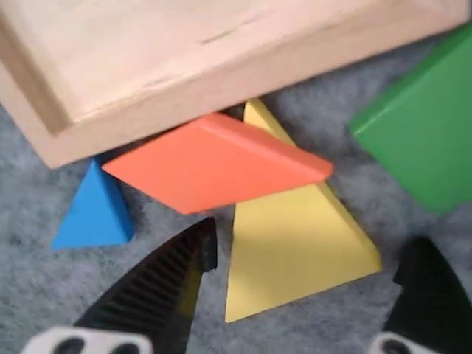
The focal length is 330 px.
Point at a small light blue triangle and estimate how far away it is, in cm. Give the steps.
Pixel: (91, 213)
Edges: (71, 202), (132, 231)
Size in pixels = sqrt((132 - 71)^2 + (231 - 202)^2) = 68 px
Physical size ≈ 2.4 cm
Depth = focal length * physical size / size in pixels = 330 * 2.4 / 68 = 11.6 cm
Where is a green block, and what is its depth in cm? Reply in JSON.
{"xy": [428, 140], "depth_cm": 8.9}
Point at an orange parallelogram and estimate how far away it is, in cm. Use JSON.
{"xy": [213, 165], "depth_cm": 9.9}
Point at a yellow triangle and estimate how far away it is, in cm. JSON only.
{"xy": [296, 258], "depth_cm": 11.6}
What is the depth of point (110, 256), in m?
0.144
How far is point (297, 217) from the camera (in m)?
0.108
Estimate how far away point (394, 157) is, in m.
0.093
